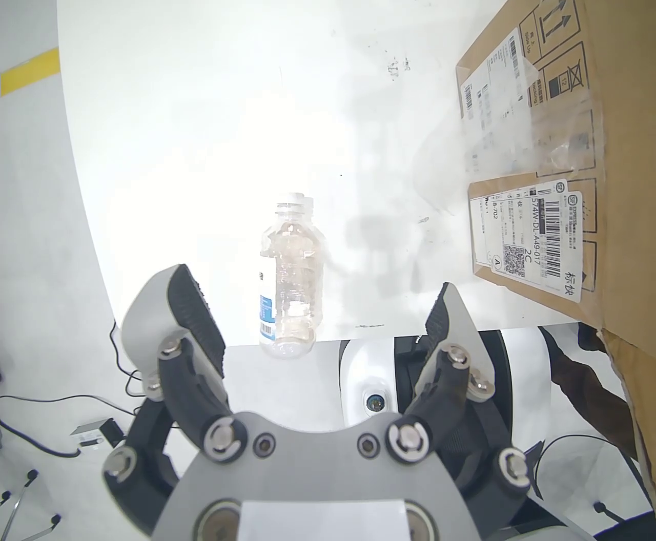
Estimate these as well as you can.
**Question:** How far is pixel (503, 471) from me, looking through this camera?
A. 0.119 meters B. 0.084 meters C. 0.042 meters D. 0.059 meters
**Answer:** D. 0.059 meters

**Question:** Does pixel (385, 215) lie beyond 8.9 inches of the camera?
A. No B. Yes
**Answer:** B. Yes

